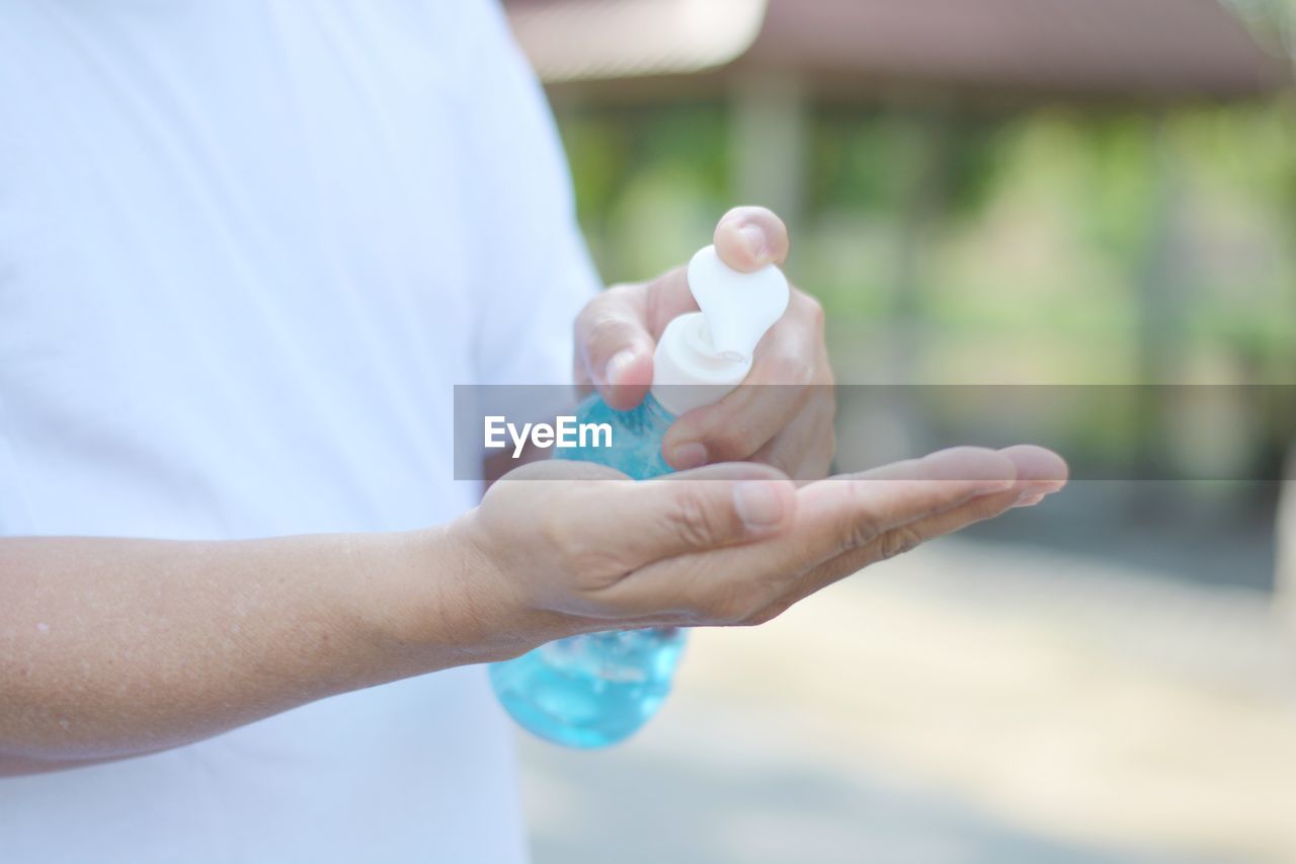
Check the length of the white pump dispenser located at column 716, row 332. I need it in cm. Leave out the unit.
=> 5.0
